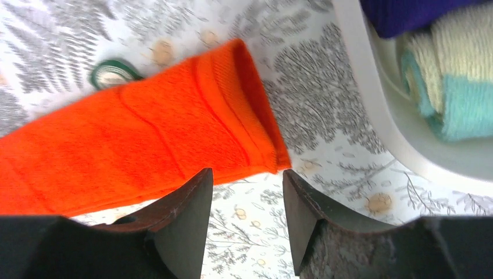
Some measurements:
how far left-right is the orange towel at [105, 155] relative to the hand left 14.9 centimeters
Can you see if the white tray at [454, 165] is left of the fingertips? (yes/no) no
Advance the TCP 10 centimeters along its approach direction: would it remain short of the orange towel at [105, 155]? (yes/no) no
